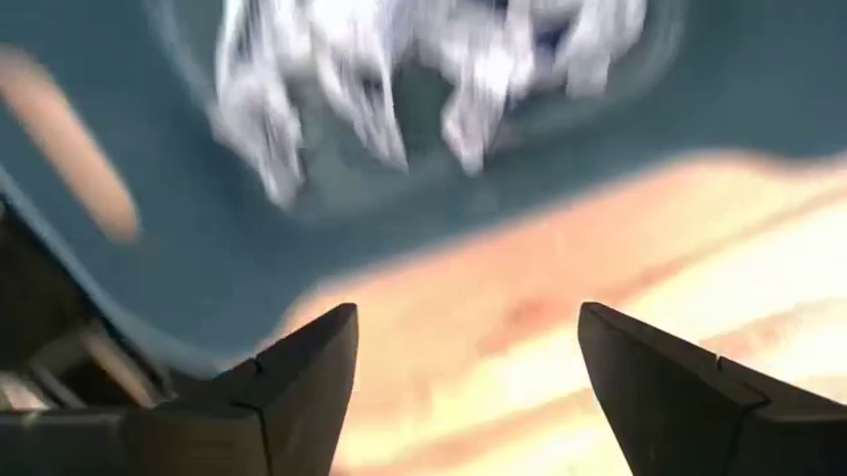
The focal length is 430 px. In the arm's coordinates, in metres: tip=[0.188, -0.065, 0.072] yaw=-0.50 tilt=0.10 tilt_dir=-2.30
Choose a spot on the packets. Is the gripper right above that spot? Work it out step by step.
Packets: pixel (355, 53)
Going straight down, the gripper lands at: (455, 206)
Offset right in the picture ≈ -0.037 m
Offset up in the picture ≈ 0.060 m
Picture right, in the arm's axes = (cos(yaw), sin(yaw)) = (cos(-0.50), sin(-0.50)) = (0.878, -0.479)
Picture up, in the arm's axes = (-sin(yaw), cos(yaw)) = (0.479, 0.878)
Move = offset right * picture right + offset up * picture up = -0.037 * (0.878, -0.479) + 0.060 * (0.479, 0.878) = (-0.004, 0.070) m
Goal = tip + move = (0.188, -0.065) + (-0.004, 0.070) = (0.184, 0.005) m
Distance to move = sqrt((-0.004)^2 + 0.070^2) = 0.070 m
Lined up (within 0.02 m)? 0.070 >= 0.02, so no
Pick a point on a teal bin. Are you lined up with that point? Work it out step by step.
Teal bin: pixel (199, 265)
Going straight down, the gripper lands at: (455, 206)
Offset right in the picture ≈ -0.097 m
Offset up in the picture ≈ -0.011 m
Picture right, in the arm's axes = (cos(yaw), sin(yaw)) = (cos(-0.50), sin(-0.50)) = (0.878, -0.479)
Picture up, in the arm's axes = (-sin(yaw), cos(yaw)) = (0.479, 0.878)
Move = offset right * picture right + offset up * picture up = -0.097 * (0.878, -0.479) + (-0.011) * (0.479, 0.878) = (-0.090, 0.037) m
Goal = tip + move = (0.188, -0.065) + (-0.090, 0.037) = (0.098, -0.028) m
Distance to move = sqrt((-0.090)^2 + 0.037^2) = 0.097 m
Lined up (within 0.02 m)? 0.097 >= 0.02, so no
